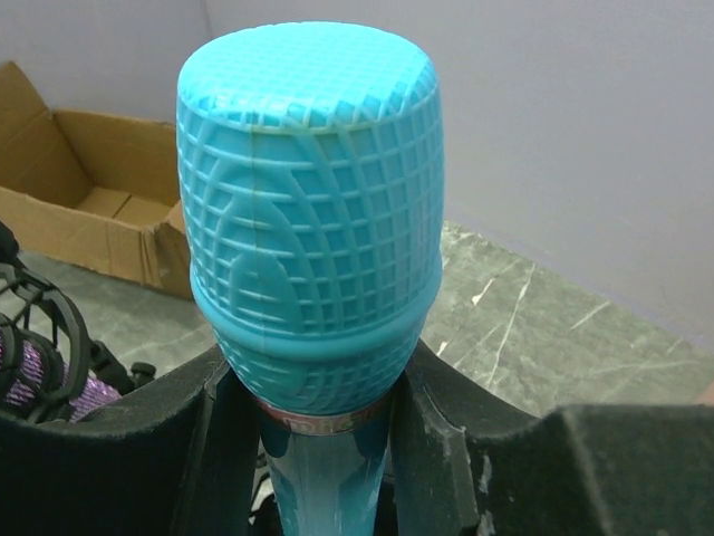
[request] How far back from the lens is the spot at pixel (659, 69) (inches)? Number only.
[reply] 15.7
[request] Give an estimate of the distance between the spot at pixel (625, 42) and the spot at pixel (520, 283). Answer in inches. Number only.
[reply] 10.9
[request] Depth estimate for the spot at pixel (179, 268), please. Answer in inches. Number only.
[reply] 20.1
